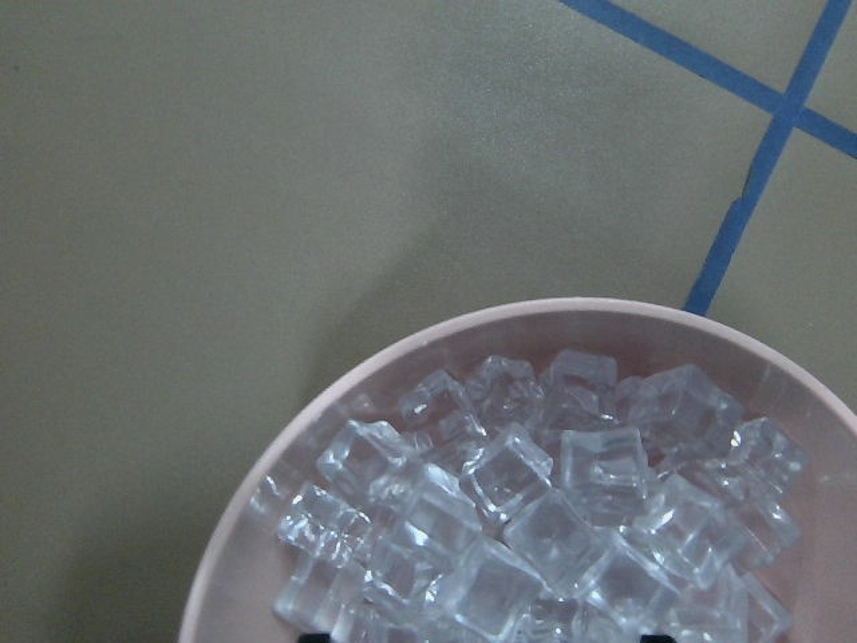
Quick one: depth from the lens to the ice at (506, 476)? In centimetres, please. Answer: About 20.2 cm.
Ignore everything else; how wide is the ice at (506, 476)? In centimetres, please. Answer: About 2.7 cm.
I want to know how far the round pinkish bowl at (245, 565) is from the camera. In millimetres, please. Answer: Roughly 177 mm from the viewpoint.
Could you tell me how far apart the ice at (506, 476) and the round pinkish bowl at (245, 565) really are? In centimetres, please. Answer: Roughly 8.4 cm.
